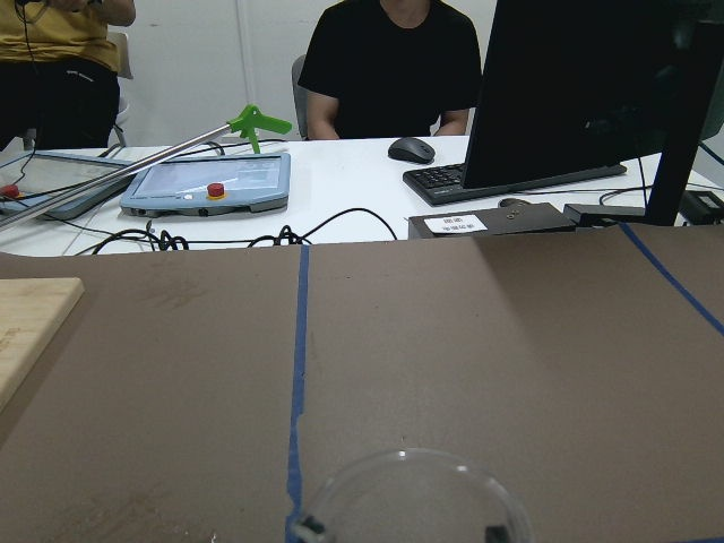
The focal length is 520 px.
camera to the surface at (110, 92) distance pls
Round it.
1.51 metres
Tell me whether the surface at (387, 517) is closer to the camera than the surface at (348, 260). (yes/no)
Yes
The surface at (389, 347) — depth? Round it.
0.48 metres
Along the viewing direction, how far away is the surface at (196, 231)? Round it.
0.88 metres
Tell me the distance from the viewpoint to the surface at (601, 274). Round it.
0.58 metres
